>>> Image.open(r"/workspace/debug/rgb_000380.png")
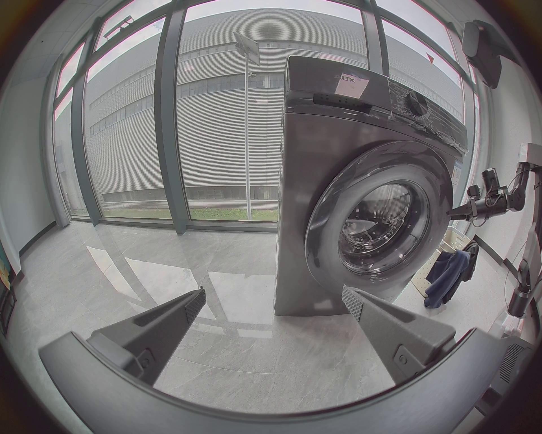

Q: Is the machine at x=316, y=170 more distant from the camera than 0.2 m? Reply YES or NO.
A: YES.
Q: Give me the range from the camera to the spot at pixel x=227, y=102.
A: 0.806 m.
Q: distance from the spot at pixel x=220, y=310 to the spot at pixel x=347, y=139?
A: 0.770 m.
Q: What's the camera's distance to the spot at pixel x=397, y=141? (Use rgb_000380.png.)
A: 0.232 m.
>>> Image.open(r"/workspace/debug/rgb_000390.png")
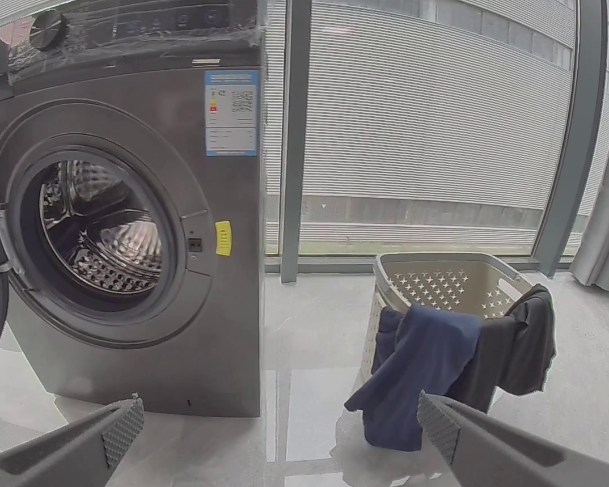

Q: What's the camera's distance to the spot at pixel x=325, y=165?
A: 1.192 m.
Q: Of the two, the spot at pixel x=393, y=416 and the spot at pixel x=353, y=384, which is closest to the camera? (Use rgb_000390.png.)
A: The spot at pixel x=393, y=416.
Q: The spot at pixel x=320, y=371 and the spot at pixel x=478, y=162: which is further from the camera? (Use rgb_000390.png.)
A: The spot at pixel x=478, y=162.
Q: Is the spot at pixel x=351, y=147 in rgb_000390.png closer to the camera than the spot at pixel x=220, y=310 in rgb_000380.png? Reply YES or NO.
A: NO.
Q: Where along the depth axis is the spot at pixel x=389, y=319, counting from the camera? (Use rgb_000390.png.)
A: 0.566 m.
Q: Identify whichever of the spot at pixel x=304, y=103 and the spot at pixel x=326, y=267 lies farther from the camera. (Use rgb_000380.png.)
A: The spot at pixel x=326, y=267.
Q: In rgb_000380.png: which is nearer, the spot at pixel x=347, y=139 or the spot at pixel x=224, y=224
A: The spot at pixel x=347, y=139.
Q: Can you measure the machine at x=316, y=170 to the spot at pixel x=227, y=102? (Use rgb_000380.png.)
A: 0.929 m.
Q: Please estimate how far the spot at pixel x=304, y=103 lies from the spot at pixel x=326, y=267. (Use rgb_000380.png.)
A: 0.382 m.
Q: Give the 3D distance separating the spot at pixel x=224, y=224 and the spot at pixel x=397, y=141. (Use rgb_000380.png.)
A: 1.175 m.
